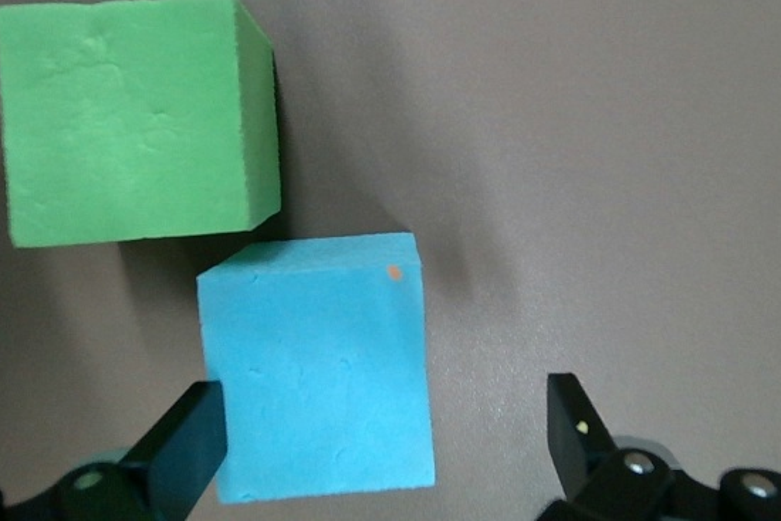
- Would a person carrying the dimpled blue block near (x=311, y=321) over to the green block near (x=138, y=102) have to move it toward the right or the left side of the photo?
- Left.
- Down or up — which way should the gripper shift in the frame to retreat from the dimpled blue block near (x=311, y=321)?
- Down.
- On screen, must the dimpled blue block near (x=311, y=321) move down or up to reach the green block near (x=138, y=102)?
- Up.
